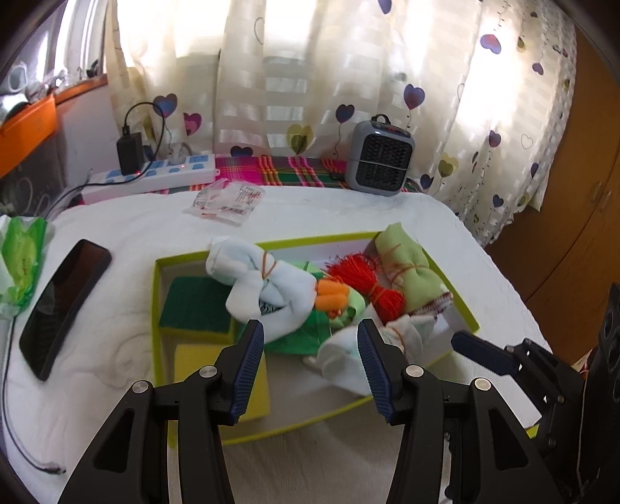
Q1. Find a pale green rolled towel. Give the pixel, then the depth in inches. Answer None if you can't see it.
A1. (x=407, y=268), 8.6 inches

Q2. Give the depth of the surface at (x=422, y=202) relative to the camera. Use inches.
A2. That's 17.0 inches.

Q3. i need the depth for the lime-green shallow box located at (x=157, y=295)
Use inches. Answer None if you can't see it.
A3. Looks like 6.3 inches.

